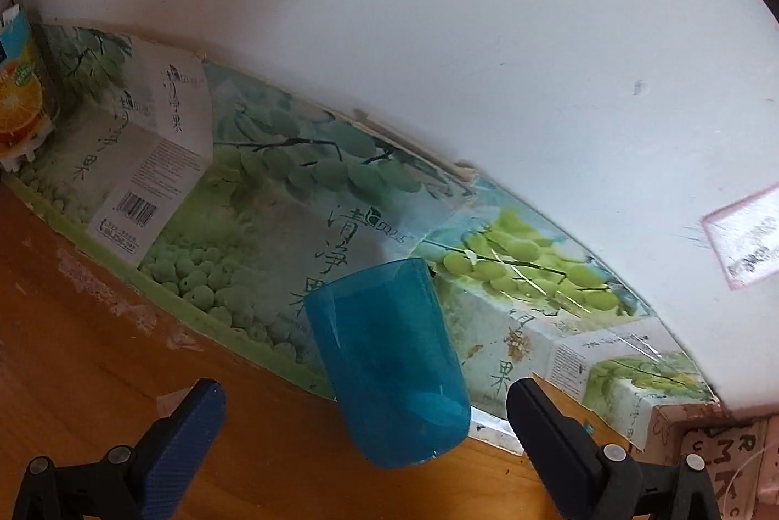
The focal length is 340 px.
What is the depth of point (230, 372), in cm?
18.2
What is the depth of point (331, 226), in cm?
22.4
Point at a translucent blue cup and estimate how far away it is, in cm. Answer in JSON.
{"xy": [394, 372], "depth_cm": 15.6}
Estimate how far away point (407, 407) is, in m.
0.153
